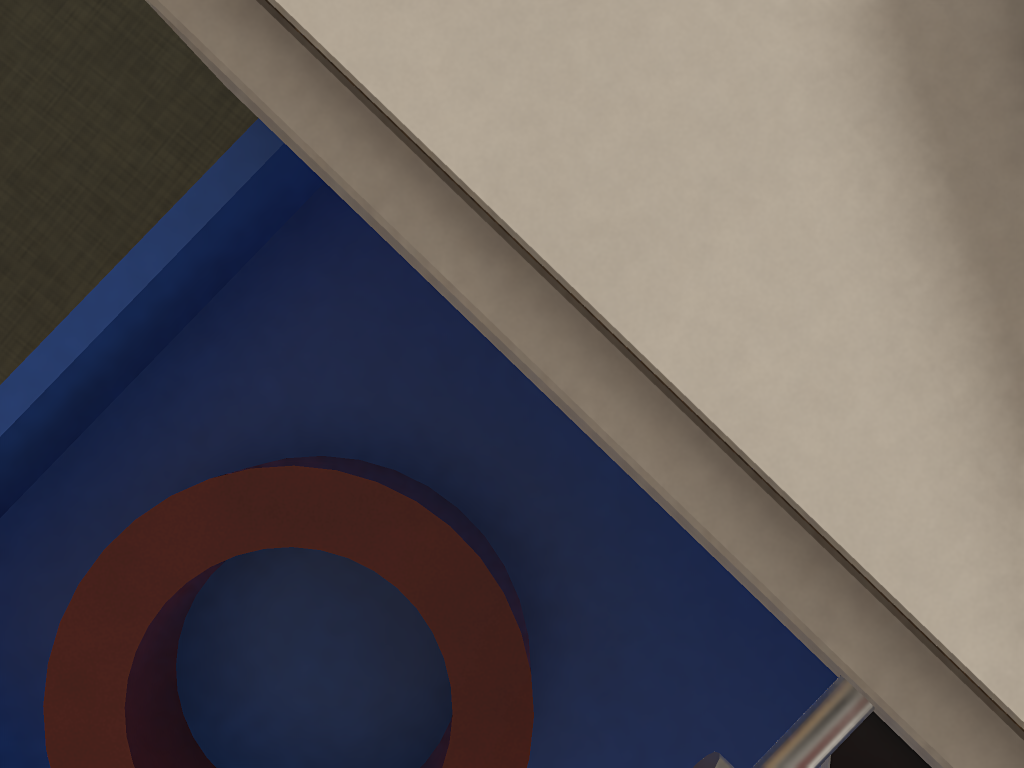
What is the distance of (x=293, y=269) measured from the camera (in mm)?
362

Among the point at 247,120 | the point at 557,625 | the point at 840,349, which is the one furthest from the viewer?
the point at 247,120

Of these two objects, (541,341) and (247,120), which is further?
(247,120)

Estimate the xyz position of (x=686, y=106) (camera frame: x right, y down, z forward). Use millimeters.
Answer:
(24, -38, 188)

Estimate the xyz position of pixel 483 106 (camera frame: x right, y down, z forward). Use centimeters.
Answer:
(-0.4, -3.8, 18.8)

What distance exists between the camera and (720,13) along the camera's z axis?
188mm

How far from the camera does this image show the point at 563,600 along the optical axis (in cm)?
36.2

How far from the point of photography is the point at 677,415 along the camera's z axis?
0.199 metres

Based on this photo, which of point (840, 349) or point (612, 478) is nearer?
point (840, 349)

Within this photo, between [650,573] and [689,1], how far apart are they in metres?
0.203

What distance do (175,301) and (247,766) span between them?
12.6 centimetres

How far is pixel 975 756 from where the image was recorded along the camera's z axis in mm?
198

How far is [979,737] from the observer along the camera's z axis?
7.81 inches

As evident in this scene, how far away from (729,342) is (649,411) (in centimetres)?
1.8

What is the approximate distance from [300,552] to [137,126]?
347 mm

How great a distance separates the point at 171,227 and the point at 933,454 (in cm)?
18.2

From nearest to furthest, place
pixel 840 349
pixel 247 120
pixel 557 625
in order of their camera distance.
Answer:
pixel 840 349
pixel 557 625
pixel 247 120

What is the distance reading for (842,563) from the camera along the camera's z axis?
0.652ft

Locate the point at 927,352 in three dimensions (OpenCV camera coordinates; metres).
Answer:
(0.058, -0.004, 0.188)

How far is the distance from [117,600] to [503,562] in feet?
0.333

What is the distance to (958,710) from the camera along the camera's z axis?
0.198 meters

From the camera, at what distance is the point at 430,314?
0.362 m
